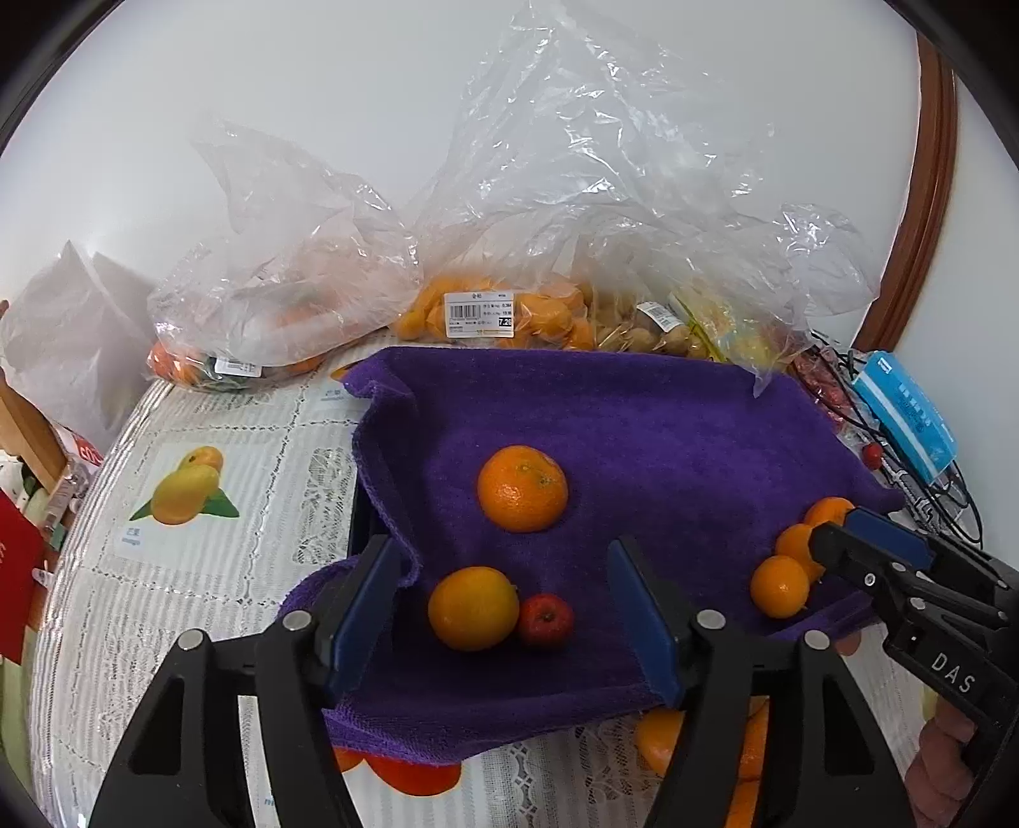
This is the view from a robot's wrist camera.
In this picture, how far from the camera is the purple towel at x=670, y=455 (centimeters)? Approximately 23.9 centimeters.
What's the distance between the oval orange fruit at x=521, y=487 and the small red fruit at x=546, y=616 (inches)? 2.3 inches
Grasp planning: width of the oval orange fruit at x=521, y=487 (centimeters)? Probably around 4.2 centimeters.
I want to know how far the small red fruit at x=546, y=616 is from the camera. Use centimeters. I'd estimate 14.0 centimeters.
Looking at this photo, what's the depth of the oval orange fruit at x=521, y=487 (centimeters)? 17.2 centimeters, roughly.
